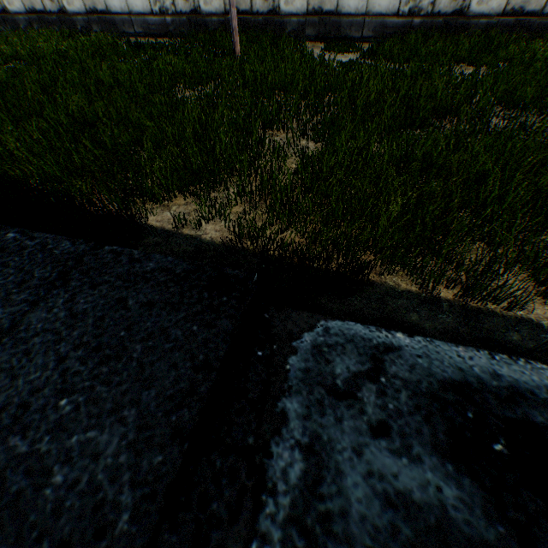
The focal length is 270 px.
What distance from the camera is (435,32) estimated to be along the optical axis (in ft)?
34.1

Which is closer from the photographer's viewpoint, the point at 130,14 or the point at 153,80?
the point at 153,80

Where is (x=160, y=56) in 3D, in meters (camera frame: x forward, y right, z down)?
(10.29, -4.26, -8.18)

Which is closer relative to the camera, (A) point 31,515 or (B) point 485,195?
(A) point 31,515

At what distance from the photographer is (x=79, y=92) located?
740 cm

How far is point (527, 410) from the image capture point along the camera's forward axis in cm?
216

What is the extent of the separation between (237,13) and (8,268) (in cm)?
1483

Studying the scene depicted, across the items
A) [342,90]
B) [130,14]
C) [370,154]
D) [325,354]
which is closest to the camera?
[325,354]

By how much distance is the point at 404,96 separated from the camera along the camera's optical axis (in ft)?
21.7

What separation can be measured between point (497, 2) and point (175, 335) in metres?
15.8

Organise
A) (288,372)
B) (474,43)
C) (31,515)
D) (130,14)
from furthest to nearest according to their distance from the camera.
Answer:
(130,14)
(474,43)
(288,372)
(31,515)

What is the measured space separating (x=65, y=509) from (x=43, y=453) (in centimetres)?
39

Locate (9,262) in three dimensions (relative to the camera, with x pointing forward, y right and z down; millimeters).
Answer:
(2842, -2740, -120)

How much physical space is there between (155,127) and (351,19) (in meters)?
11.0

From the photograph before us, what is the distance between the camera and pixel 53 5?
13727 mm

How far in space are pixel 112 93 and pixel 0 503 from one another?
355 inches

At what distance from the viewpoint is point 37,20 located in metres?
14.4

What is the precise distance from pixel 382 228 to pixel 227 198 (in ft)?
7.54

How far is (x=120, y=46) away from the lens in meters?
10.7

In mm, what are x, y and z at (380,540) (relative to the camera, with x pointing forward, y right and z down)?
(1534, 597, 1493)

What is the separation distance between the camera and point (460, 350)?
8.54ft

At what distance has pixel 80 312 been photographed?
2.41 metres

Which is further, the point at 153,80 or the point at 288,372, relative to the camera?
the point at 153,80
